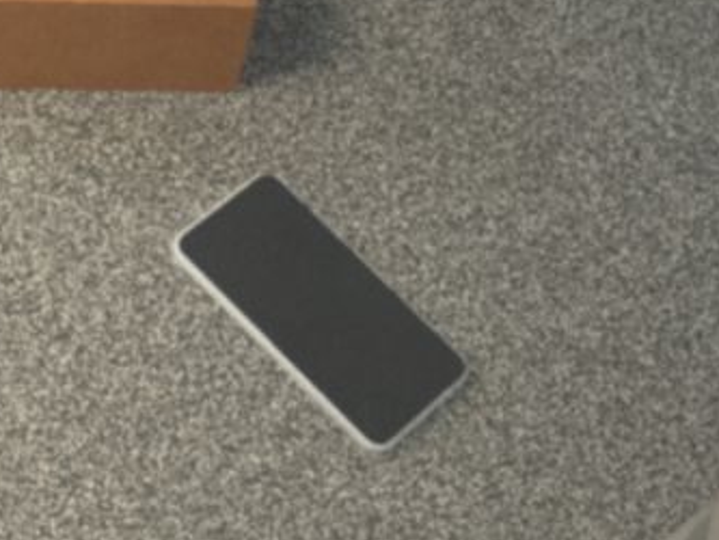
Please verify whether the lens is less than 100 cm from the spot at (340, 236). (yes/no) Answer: yes
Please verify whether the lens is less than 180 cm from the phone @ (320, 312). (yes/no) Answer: yes
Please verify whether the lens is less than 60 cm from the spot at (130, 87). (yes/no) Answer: no
